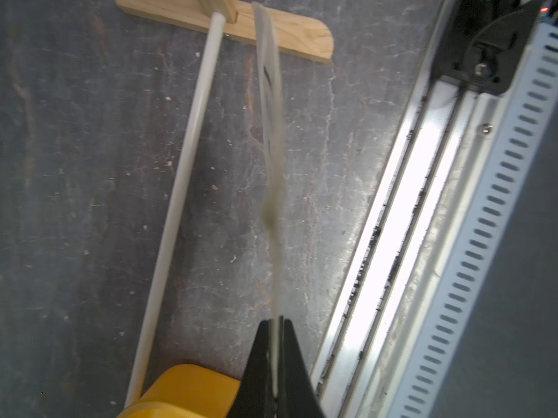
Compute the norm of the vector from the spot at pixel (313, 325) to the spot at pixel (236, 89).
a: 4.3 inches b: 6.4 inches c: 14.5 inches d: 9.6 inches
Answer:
d
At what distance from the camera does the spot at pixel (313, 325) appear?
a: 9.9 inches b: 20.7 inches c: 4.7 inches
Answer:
a
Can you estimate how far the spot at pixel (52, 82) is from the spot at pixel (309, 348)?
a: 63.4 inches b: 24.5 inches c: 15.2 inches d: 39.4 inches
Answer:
c
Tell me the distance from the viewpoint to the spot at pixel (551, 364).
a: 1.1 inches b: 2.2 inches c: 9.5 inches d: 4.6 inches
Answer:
c
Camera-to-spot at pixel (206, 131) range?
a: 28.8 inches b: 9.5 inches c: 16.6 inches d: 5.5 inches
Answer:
b
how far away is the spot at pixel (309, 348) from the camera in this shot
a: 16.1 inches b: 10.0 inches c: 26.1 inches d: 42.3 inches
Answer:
b
